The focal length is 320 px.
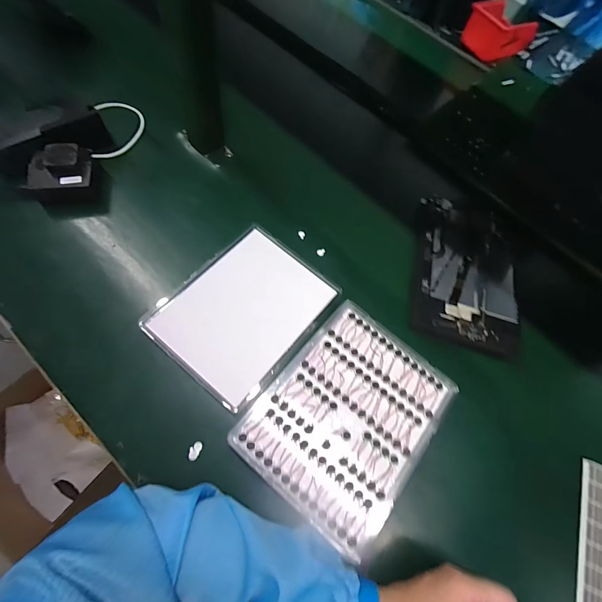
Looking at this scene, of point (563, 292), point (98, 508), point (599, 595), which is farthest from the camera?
point (563, 292)

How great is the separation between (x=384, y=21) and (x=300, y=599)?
1.09 m

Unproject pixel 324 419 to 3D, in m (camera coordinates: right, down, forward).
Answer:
(0.026, 0.130, 0.347)

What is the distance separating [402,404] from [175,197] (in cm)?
44.4

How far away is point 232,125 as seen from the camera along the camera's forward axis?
52.1cm

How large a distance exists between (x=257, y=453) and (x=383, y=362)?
0.573 ft

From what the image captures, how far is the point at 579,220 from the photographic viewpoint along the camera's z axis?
0.51m

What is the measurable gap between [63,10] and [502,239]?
88.4 cm

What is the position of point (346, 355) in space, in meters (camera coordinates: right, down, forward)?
(0.055, 0.065, 0.380)

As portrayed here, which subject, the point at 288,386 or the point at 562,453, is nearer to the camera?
the point at 288,386

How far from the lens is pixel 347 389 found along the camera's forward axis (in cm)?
36.4

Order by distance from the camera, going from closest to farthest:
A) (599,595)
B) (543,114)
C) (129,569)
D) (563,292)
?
(129,569) < (599,595) < (543,114) < (563,292)

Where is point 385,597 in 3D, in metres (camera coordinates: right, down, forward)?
(0.074, 0.257, 0.276)

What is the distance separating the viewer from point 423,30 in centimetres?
74.9

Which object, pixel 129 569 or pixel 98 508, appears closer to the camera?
pixel 129 569

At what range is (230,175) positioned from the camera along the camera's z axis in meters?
0.53

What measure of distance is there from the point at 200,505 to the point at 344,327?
23.8 cm

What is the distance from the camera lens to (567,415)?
0.42 metres

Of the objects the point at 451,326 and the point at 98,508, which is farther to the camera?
the point at 451,326

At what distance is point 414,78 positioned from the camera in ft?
3.12

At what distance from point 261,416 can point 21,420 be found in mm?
724

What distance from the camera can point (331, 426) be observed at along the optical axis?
34.5cm

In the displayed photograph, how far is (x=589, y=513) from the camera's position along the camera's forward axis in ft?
1.22
